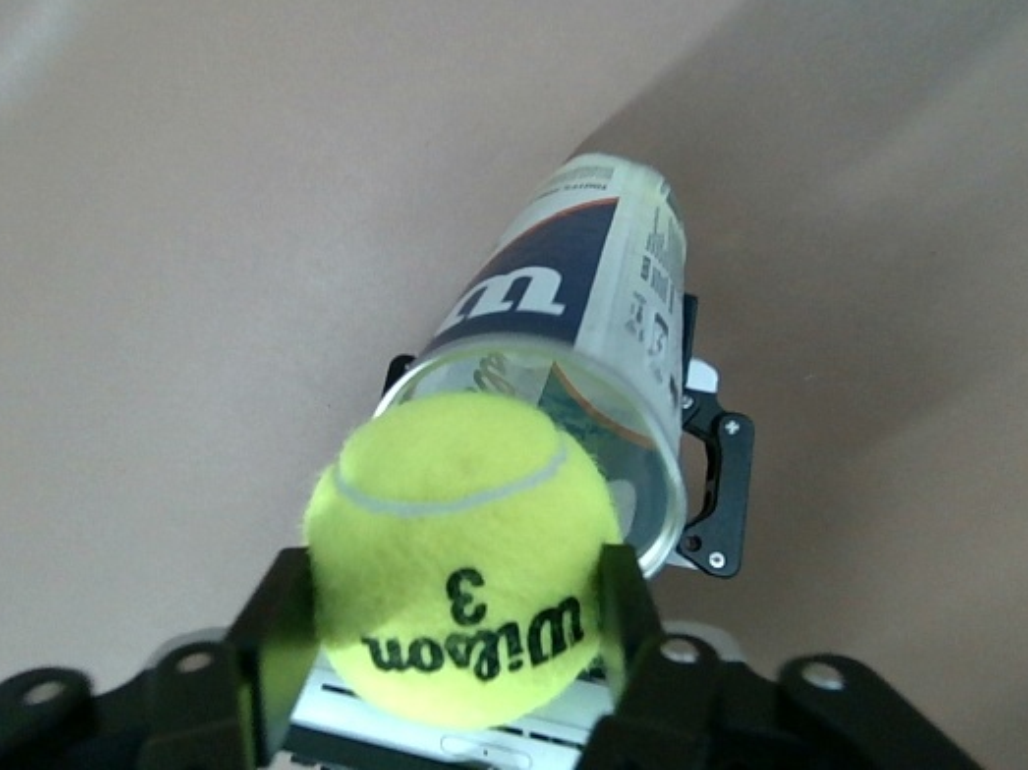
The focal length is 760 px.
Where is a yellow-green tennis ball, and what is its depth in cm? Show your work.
Location: (460, 519)
Edges: (445, 396), (485, 725)
Size in the image = √((485 − 445)² + (725 − 396)²) = 331 px
Real size ≈ 6.2 cm
Distance from the camera = focal length × real size / size in the image = 760 × 6.2 / 331 = 14.2 cm
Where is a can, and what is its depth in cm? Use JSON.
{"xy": [567, 323], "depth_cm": 18.1}
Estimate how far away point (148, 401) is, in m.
0.451
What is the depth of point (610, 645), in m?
0.133
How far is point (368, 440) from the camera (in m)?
0.155
